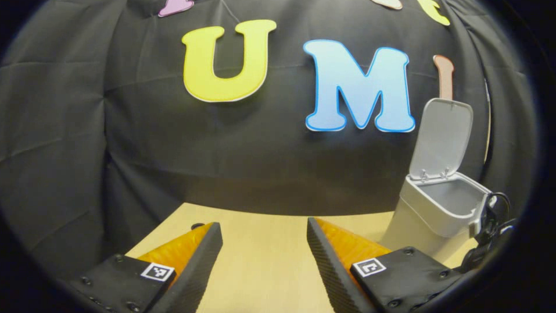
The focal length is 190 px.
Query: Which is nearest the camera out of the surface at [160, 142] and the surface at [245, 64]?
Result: The surface at [245, 64]
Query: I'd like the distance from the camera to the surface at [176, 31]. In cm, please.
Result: ~47.8 centimetres
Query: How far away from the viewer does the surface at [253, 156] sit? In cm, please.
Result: ~59.6 centimetres
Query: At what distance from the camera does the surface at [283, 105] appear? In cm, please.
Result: ~54.3 centimetres
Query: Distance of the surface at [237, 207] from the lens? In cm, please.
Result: ~66.4 centimetres
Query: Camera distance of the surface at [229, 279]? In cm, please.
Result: ~36.8 centimetres
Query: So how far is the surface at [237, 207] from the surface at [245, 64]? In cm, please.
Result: ~56.5 centimetres
